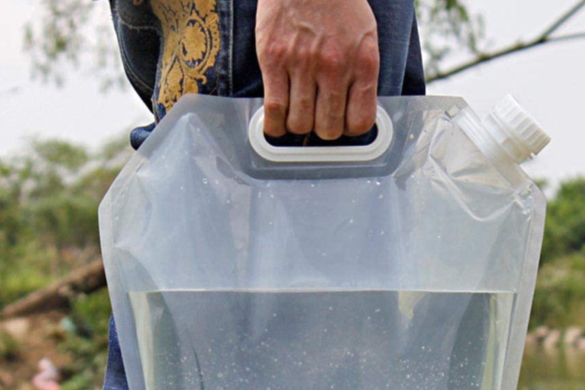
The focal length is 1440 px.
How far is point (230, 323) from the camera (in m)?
1.036
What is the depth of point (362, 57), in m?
0.972
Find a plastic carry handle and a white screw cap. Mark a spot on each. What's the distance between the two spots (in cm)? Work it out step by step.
Plastic carry handle: pixel (321, 151), depth ≈ 102.0 cm
White screw cap: pixel (515, 129), depth ≈ 101.3 cm
Difference across the image ≈ 13.8 cm
Depth difference = 102.0 - 101.3 = 0.7 cm
Total distance = sqrt(difference across the image^2 + depth difference^2) = sqrt(13.8^2 + 0.7^2) = 13.8 cm
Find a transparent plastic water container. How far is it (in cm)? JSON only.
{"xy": [323, 316], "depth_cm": 103.8}
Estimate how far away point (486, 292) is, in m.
1.042
